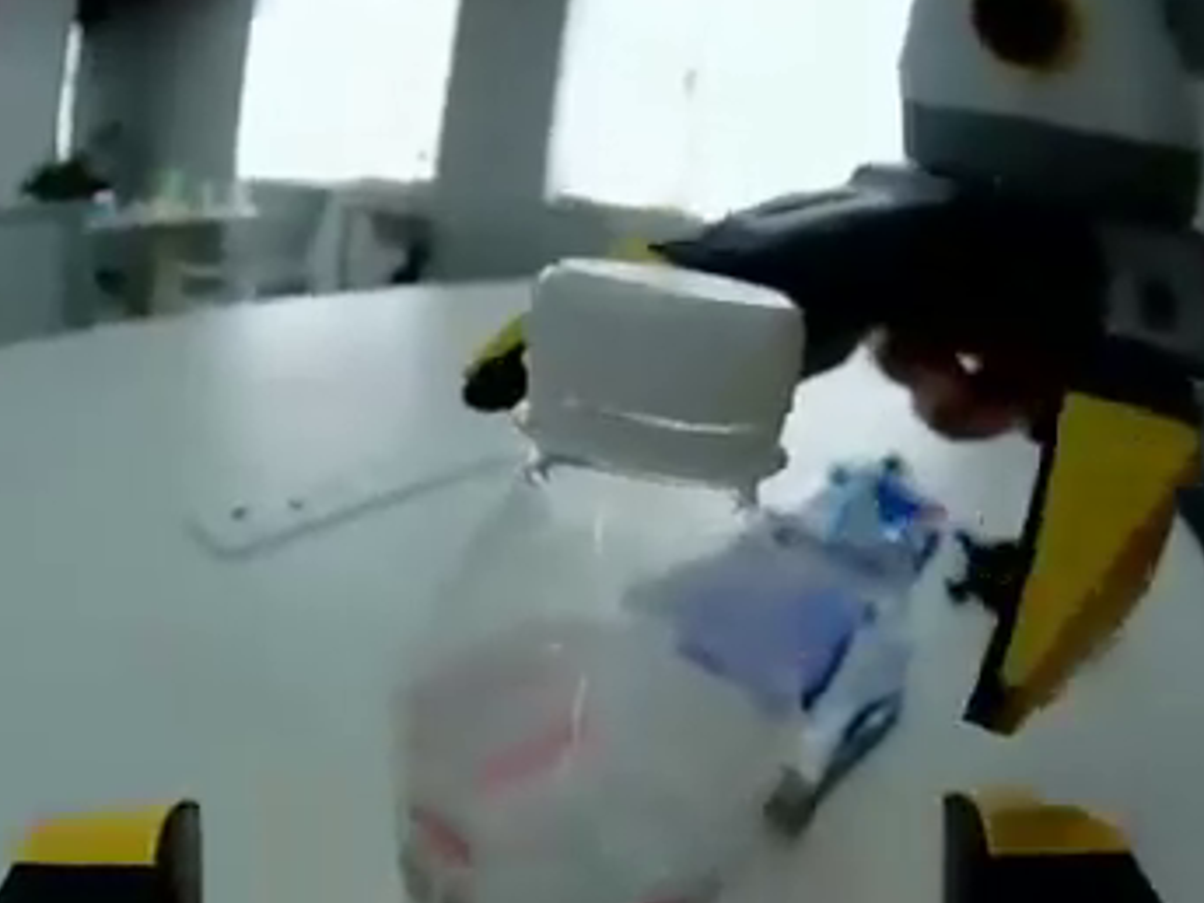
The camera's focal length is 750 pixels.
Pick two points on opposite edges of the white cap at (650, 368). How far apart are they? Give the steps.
Physical size ≈ 3.0 cm
Endpoints: (530, 350), (793, 390)
Size in pixels = sqrt((793 - 530)^2 + (390 - 350)^2) = 266 px
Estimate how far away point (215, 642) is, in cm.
28.6
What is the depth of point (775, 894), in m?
0.203
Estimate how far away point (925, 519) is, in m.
0.481
